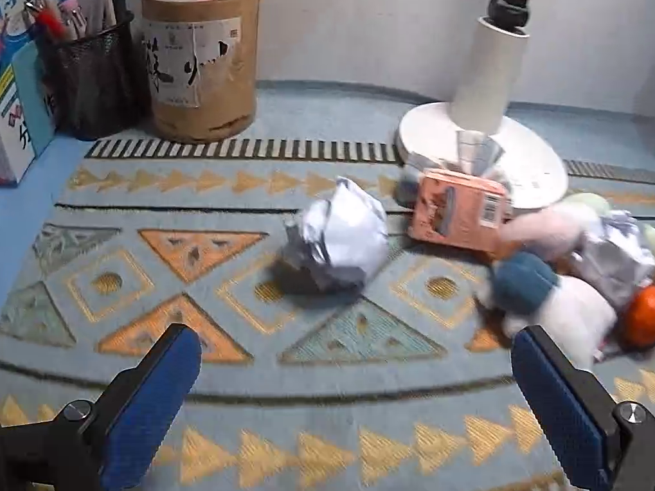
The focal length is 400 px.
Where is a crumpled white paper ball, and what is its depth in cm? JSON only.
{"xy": [335, 244], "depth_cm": 19.3}
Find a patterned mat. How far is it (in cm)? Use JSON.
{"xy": [242, 443], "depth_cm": 15.1}
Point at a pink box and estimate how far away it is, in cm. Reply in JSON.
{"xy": [457, 218], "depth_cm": 24.1}
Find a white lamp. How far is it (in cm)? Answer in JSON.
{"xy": [492, 90], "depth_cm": 31.8}
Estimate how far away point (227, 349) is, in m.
0.185
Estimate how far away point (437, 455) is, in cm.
15.7
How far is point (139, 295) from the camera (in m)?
0.198
